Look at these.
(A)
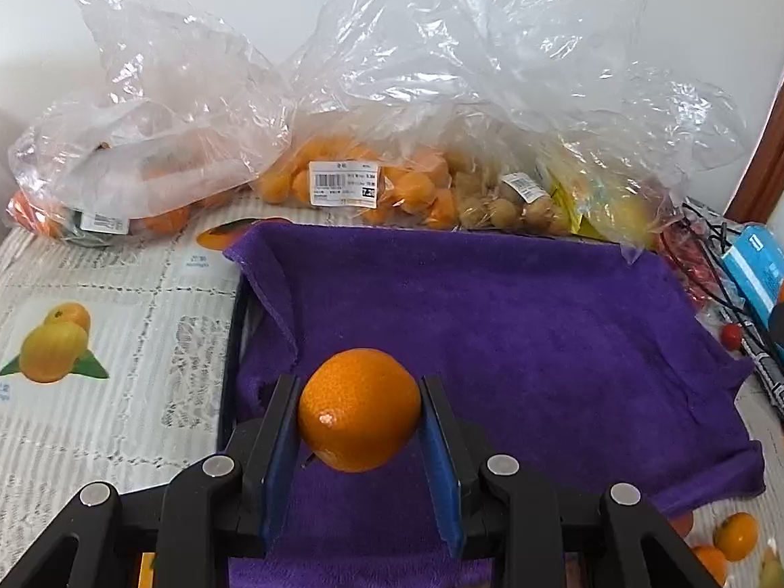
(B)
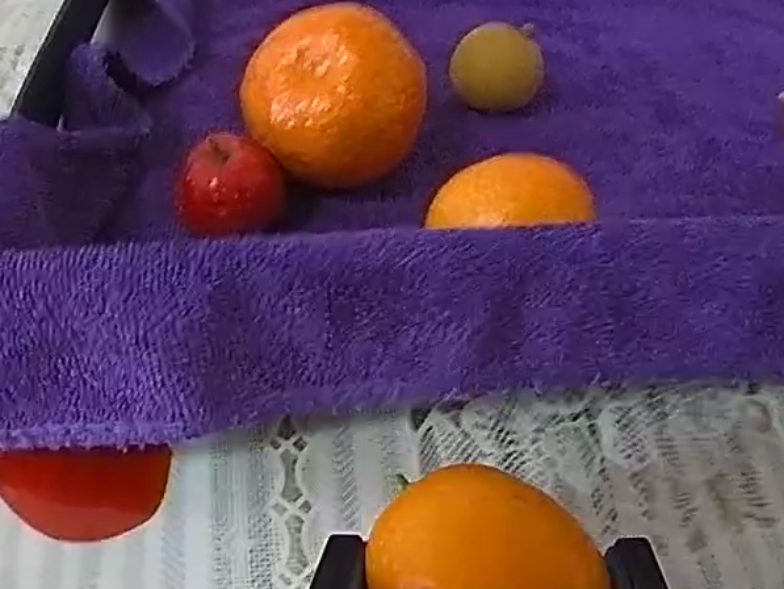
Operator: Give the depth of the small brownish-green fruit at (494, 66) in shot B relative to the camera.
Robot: 20.7 cm or so.
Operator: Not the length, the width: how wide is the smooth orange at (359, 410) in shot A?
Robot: Maybe 3.3 cm.
